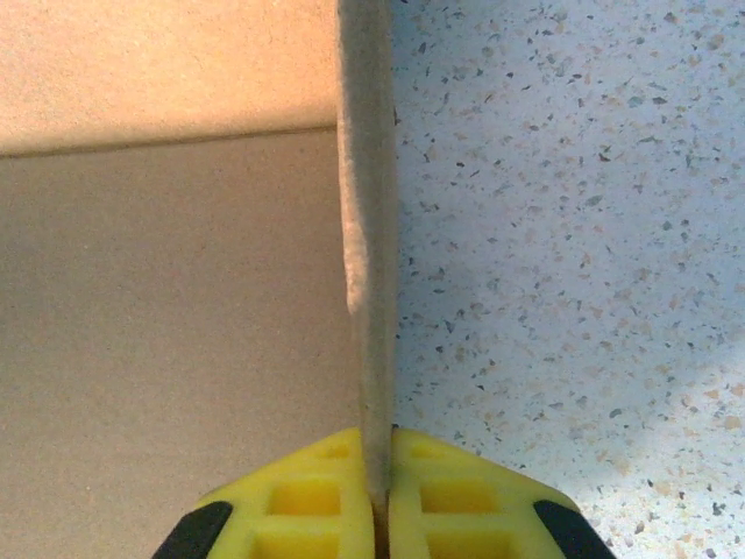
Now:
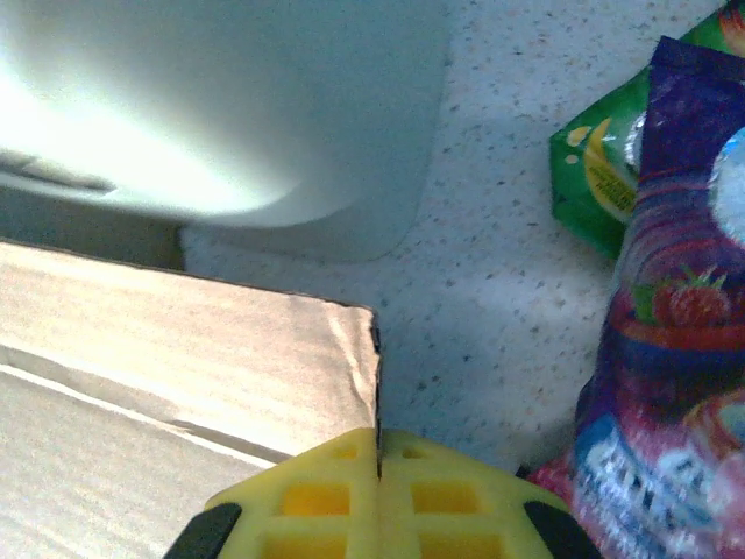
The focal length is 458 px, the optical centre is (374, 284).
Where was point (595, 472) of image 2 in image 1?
out of view
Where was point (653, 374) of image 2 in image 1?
out of view
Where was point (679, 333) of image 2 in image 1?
out of view
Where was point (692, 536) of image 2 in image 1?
out of view
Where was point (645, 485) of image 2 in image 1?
out of view
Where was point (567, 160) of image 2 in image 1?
out of view
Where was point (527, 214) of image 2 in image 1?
out of view
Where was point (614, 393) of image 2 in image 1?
out of view
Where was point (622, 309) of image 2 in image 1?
out of view
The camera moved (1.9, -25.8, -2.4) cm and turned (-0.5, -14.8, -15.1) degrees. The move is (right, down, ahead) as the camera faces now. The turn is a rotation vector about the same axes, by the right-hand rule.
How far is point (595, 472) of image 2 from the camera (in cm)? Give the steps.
In image 1: out of view, so can't triangulate
Estimated depth ≈ 12.7 cm
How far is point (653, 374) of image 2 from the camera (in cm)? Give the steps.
In image 1: out of view, so can't triangulate
Estimated depth ≈ 11.7 cm
